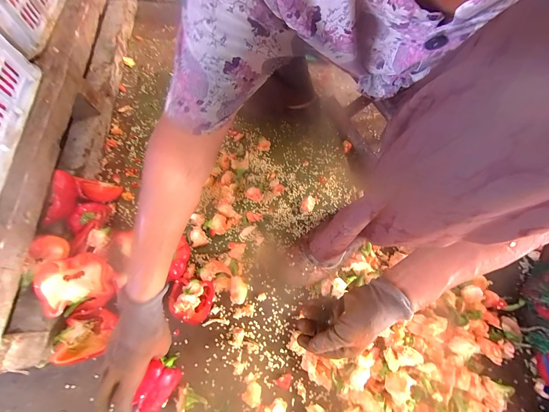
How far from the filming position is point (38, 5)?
51.4 centimetres

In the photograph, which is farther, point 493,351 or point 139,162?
point 139,162

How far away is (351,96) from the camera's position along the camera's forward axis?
0.707 m

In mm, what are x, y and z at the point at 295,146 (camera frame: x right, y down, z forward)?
(55, -152, 609)

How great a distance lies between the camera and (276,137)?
61.9 centimetres

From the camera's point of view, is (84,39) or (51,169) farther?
(84,39)

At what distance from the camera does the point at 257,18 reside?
0.195 meters

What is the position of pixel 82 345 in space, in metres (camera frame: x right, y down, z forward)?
(-0.324, 0.235, 0.400)

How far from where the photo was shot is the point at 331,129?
635 mm

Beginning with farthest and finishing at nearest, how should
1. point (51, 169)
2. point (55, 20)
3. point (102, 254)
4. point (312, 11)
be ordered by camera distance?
point (55, 20) → point (102, 254) → point (51, 169) → point (312, 11)

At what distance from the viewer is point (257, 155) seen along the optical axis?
59.6cm

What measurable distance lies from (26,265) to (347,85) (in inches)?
33.37

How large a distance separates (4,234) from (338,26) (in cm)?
52.3

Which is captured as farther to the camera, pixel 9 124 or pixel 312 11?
pixel 9 124

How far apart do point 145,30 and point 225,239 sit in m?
0.804

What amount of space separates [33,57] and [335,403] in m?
0.892

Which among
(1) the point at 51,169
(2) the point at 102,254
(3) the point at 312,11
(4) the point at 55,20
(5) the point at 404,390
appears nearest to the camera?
(3) the point at 312,11

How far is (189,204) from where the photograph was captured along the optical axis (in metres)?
0.312

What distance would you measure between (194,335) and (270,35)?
484 millimetres

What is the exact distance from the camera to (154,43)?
2.583 feet

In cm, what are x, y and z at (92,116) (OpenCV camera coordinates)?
(-44.3, -21.8, 57.5)

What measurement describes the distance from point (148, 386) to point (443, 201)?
19.19 inches

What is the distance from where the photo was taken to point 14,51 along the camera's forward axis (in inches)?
17.29
